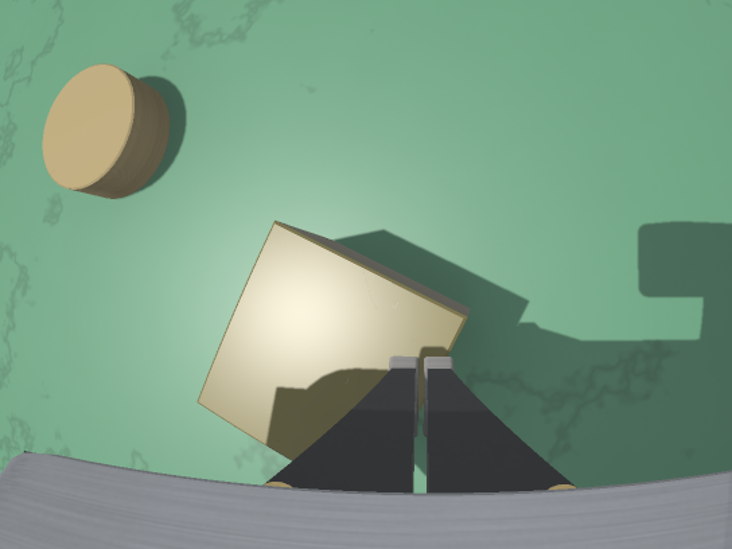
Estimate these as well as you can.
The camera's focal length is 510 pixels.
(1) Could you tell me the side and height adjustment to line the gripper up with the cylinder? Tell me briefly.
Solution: 11.8 cm to the left and 4.2 cm up should do it.
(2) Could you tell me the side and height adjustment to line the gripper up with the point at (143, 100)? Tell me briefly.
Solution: 10.6 cm to the left and 5.2 cm up should do it.
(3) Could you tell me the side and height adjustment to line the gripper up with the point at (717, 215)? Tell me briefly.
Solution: 10.6 cm to the right and 1.4 cm up should do it.
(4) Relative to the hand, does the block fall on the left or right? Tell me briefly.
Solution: The block? left.
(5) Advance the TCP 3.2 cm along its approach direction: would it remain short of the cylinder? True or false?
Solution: true
